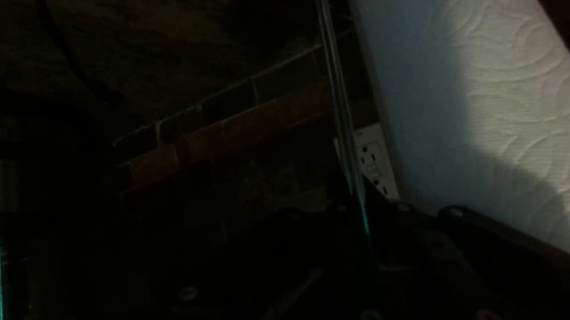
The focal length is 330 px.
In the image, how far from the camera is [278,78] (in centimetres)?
45.8

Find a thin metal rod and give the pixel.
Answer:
(340, 98)

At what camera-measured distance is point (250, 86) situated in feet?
1.563

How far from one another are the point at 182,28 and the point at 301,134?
18.9 centimetres

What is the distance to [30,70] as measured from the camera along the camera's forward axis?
14.43 inches

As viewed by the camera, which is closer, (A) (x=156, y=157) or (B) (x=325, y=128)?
(B) (x=325, y=128)

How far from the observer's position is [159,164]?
1.765ft

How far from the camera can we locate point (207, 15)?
343mm

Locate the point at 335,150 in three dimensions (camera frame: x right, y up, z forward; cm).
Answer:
(6.1, 1.3, 40.9)

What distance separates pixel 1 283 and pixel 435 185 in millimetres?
502

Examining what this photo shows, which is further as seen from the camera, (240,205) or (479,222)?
(240,205)

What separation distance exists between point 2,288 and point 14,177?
13.6 cm

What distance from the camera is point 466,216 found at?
0.389ft

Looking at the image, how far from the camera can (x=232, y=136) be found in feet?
1.580

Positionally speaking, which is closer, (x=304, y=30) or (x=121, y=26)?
(x=121, y=26)

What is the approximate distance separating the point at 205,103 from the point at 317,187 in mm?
229

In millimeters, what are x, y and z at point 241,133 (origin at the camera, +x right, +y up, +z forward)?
(-67, 41, 476)

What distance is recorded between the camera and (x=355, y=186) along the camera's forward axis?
0.460 ft

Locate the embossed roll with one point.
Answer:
[511, 111]
